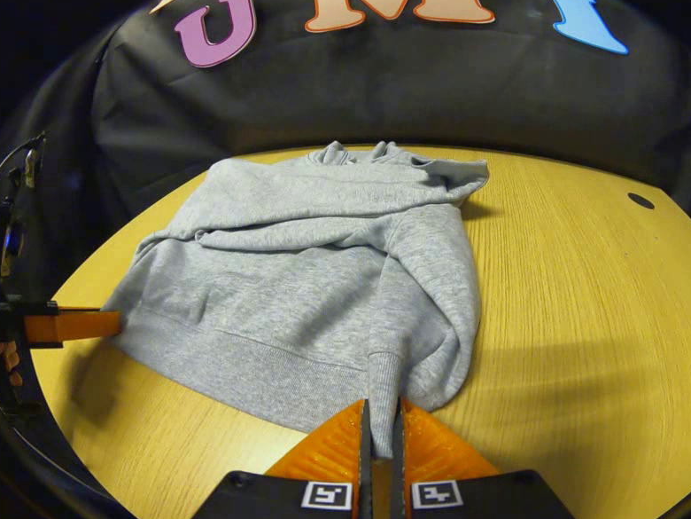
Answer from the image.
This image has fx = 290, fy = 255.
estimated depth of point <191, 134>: 25.6 in.
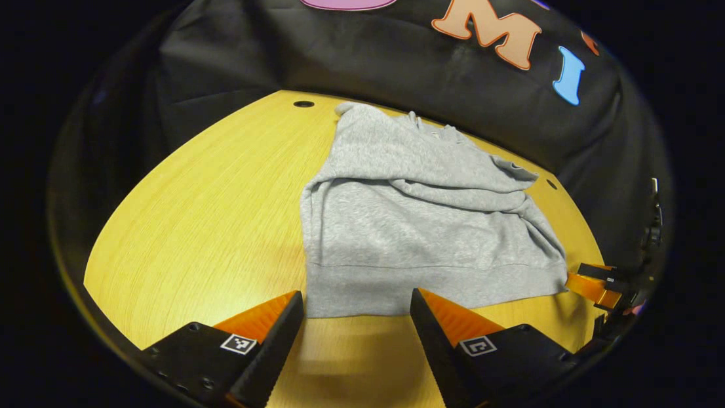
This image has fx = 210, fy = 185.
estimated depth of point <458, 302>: 6.5 in.
